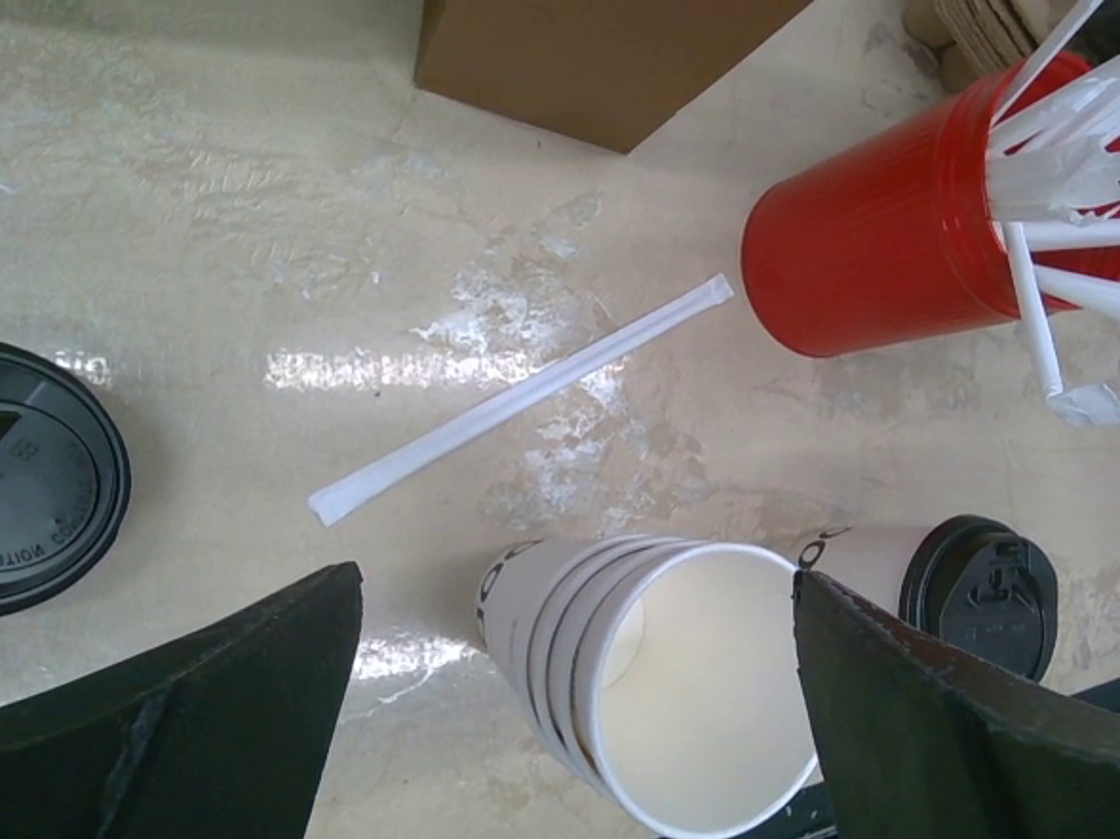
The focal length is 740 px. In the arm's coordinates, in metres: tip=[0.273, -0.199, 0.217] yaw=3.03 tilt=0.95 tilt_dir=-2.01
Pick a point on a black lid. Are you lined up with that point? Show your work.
Black lid: at (59, 448)
Where the gripper would land if it went straight down: (402, 532)
Gap right in the picture ≈ -0.123 m
Gap up in the picture ≈ 0.033 m
Picture right, in the arm's axes = (cos(yaw), sin(yaw)) = (cos(3.03), sin(3.03)) = (-0.994, 0.111)
Picture up, in the arm's axes = (-sin(yaw), cos(yaw)) = (-0.111, -0.994)
Move = gap right · picture right + gap up · picture up = -0.123 · (-0.994, 0.111) + 0.033 · (-0.111, -0.994) = (0.119, -0.046) m
New position = tip + move = (0.273, -0.199) + (0.119, -0.046) = (0.392, -0.245) m
Distance to move = √(0.119² + (-0.046)²) = 0.128 m
Lined up (within 0.02 m)? 0.128 ≥ 0.02, so no
